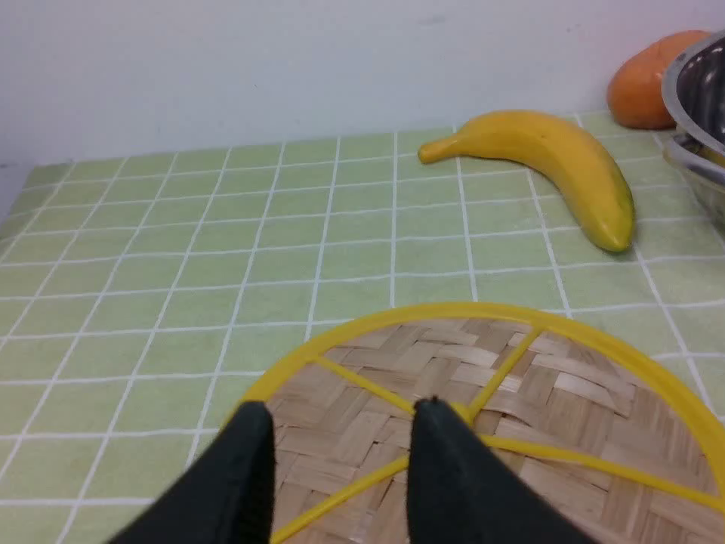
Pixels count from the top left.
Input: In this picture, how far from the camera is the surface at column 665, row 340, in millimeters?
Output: 340 millimeters
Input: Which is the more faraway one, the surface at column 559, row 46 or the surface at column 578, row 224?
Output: the surface at column 559, row 46
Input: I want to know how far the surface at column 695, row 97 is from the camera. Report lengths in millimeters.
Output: 436 millimeters
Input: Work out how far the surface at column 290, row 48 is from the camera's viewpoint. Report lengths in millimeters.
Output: 534 millimeters
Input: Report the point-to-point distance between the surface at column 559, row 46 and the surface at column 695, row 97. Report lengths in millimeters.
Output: 125 millimeters
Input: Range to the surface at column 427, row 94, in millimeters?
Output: 555 millimeters
